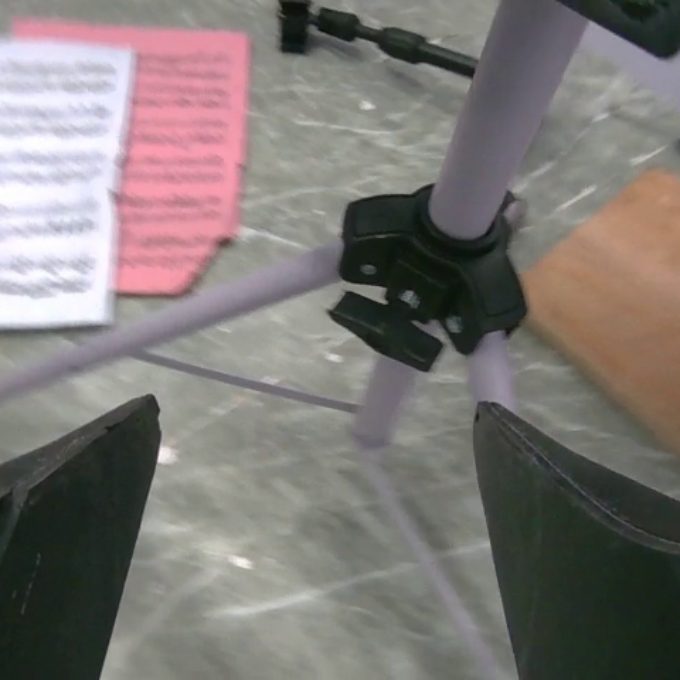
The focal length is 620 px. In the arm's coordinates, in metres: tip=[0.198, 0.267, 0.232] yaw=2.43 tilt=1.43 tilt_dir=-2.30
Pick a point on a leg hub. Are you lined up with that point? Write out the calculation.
Leg hub: at (429, 268)
Spot straight below the gripper: (283, 585)
Gap right in the picture ≈ 0.033 m
Gap up in the picture ≈ 0.050 m
Picture right, in the arm's axes = (cos(yaw), sin(yaw)) = (cos(2.43), sin(2.43)) = (-0.757, 0.653)
Picture up, in the arm's axes = (-sin(yaw), cos(yaw)) = (-0.653, -0.757)
Move = gap right × picture right + gap up × picture up = 0.033 × (-0.757, 0.653) + 0.050 × (-0.653, -0.757) = (-0.058, -0.016) m
Target = tip + move = (0.198, 0.267) + (-0.058, -0.016) = (0.140, 0.251) m
Length of the move = √((-0.058)² + (-0.016)²) = 0.060 m
Lined up (within 0.02 m)? 0.060 ≥ 0.02, so no
